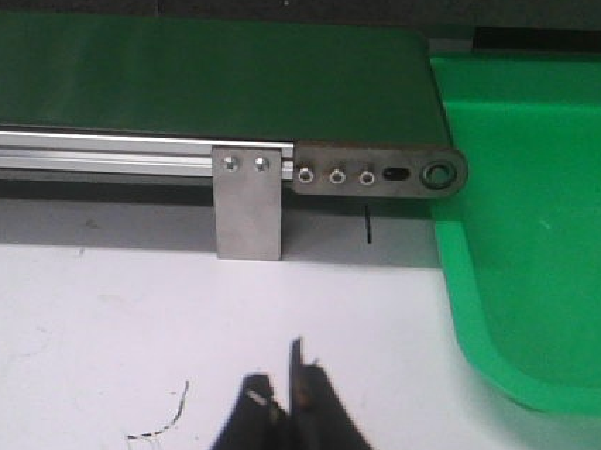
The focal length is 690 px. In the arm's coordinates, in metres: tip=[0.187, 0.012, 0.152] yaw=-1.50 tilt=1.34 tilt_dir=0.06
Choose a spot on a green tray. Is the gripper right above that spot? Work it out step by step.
Green tray: at (589, 236)
Where the gripper would land: below the picture
Offset right in the picture ≈ 0.169 m
Offset up in the picture ≈ 0.240 m
Picture right, in the arm's axes = (cos(yaw), sin(yaw)) = (cos(-1.50), sin(-1.50)) = (0.071, -0.997)
Picture up, in the arm's axes = (-sin(yaw), cos(yaw)) = (0.997, 0.071)
Move = offset right × picture right + offset up × picture up = 0.169 × (0.071, -0.997) + 0.240 × (0.997, 0.071) = (0.251, -0.151) m
New position = tip + move = (0.187, 0.012) + (0.251, -0.151) = (0.438, -0.139) m
Length of the move = √(0.251² + (-0.151)²) = 0.293 m
Lined up (within 0.02 m)? 0.293 ≥ 0.02, so no
